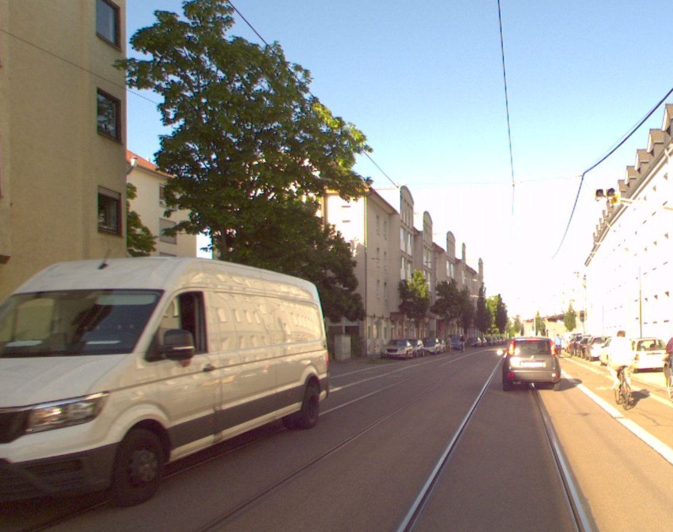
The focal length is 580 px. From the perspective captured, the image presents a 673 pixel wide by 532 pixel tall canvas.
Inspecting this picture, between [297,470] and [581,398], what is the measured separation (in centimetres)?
865

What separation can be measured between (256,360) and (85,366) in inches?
95.8

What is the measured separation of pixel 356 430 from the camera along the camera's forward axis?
977cm

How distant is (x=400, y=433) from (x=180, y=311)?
3968 mm

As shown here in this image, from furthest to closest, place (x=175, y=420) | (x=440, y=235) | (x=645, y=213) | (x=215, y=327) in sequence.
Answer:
(x=440, y=235) > (x=645, y=213) > (x=215, y=327) > (x=175, y=420)

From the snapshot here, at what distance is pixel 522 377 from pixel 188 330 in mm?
9952

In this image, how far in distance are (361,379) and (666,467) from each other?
16.5m

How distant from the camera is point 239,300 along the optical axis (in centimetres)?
842

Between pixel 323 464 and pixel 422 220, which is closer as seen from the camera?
pixel 323 464

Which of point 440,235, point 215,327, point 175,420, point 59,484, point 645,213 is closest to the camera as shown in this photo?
point 59,484

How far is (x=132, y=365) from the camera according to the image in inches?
252

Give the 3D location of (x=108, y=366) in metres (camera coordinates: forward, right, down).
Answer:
(6.35, -2.06, 0.98)

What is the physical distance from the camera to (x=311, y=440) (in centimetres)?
899

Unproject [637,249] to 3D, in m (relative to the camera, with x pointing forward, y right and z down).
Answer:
(35.78, 19.89, -1.40)

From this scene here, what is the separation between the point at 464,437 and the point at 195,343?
3.99 metres

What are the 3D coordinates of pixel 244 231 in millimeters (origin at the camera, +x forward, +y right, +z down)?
(18524, -2416, -914)

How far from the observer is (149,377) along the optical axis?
20.8 ft

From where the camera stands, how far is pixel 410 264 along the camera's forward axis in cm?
5952

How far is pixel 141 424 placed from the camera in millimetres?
6151

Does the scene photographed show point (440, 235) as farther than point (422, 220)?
Yes

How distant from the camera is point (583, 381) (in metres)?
17.9

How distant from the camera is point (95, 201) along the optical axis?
19.0m

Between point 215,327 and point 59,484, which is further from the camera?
point 215,327
